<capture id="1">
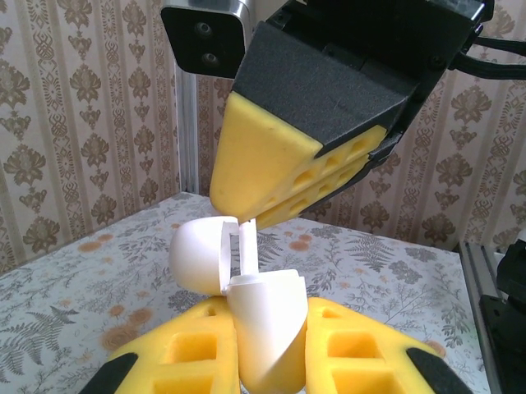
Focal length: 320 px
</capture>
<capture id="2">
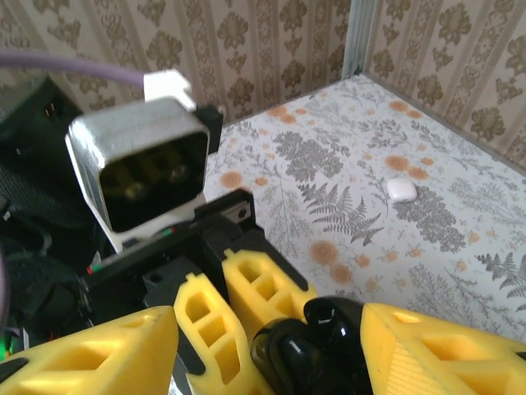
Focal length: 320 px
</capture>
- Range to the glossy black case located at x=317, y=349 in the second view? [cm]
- 10.5 centimetres
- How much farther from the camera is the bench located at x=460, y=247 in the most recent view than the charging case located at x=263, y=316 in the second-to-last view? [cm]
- 39.6 centimetres
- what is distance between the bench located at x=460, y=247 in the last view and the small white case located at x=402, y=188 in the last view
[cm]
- 12.1 centimetres
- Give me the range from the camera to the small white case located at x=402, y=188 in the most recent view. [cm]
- 52.5 centimetres
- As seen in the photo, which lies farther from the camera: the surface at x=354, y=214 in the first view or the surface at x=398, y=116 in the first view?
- the surface at x=354, y=214 in the first view
